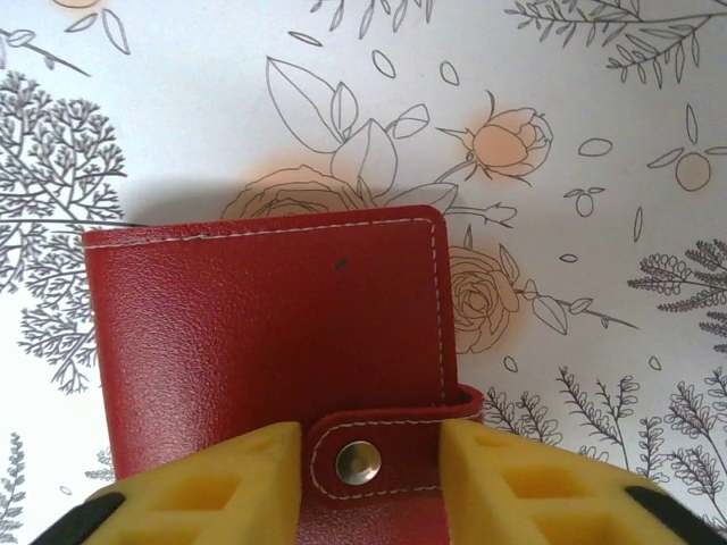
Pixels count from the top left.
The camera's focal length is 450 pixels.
At what distance from the camera does the card holder located at <261, 341> appear? Give it in inches. Use a full sentence.
Answer: In camera coordinates, the card holder located at <261, 341> has a depth of 3.5 inches.
What's the depth of the metal snap located at <359, 462> in this frame? Give it in inches. Use a full sentence.
Answer: The distance between the lens and the metal snap located at <359, 462> is 3.5 inches.
How far does the camera sit from point <569, 58>? Give it in inches. Use a full sentence.
Answer: Looking through the camera, point <569, 58> is about 4.1 inches away.
The card holder located at <261, 341> and the metal snap located at <359, 462>: distance? Give it in inches. Use a full sentence.
Answer: The 3D distance between the card holder located at <261, 341> and the metal snap located at <359, 462> comes to 1.2 inches.
Give me the direct distance from point <267, 149> to point <569, 58>. Give it in inches. Use a full sentence.
Answer: The 3D distance between point <267, 149> and point <569, 58> comes to 2.9 inches.
How far into the scene is point <208, 215>, counting from the camera? Give it in inches. Use a full sentence.
Answer: Point <208, 215> appears at a camera distance of 4.1 inches.
Straight-line distance, point <208, 215> to point <347, 85>? Give it in inches. Use a full sentence.
Answer: The 3D distance between point <208, 215> and point <347, 85> comes to 1.7 inches.
